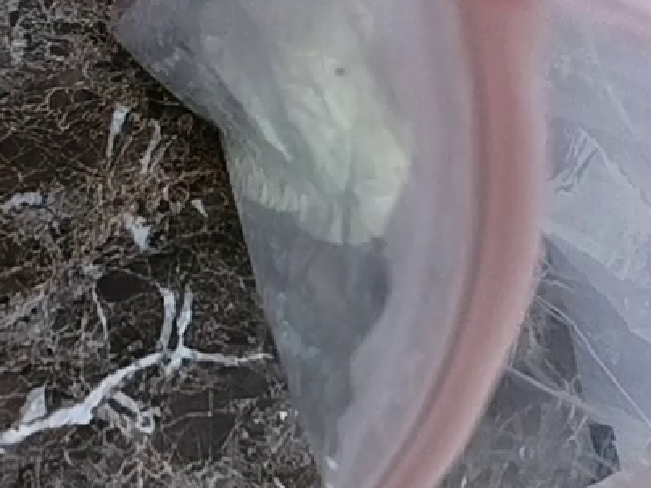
Q1. Depth to the surface at [10, 118], please. [mm]
A1. approx. 168 mm

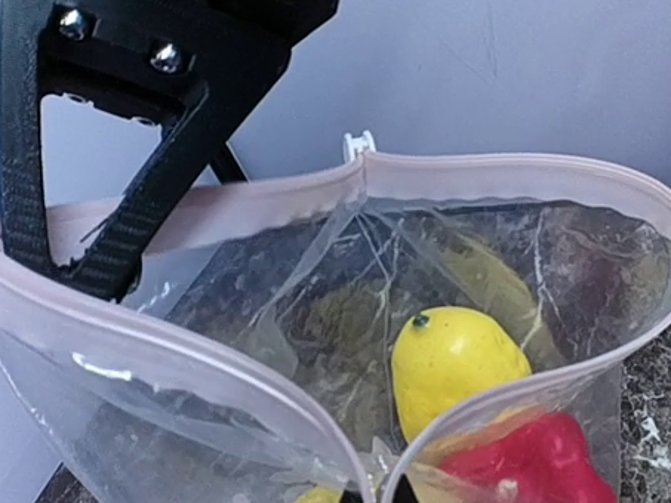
Q2. Depth to the surface at [77, 15], please. [mm]
A2. approx. 83 mm

